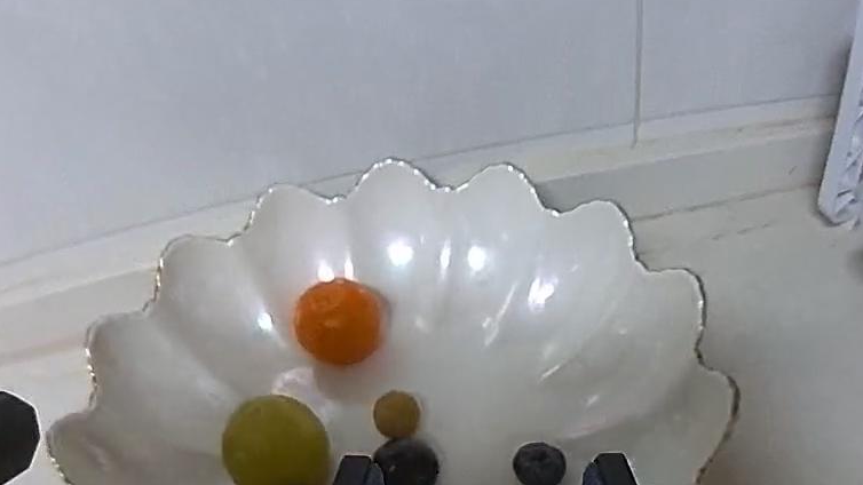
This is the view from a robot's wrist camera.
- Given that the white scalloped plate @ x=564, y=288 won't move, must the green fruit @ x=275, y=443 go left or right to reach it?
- right
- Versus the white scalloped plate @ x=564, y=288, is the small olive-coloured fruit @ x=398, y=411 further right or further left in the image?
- left
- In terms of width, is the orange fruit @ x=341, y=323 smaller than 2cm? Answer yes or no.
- no
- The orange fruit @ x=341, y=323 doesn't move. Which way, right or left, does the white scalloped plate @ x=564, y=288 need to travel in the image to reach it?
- left
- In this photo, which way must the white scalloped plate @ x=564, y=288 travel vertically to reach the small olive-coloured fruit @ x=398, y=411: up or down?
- down
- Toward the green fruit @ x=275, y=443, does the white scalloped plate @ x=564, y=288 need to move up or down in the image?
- down
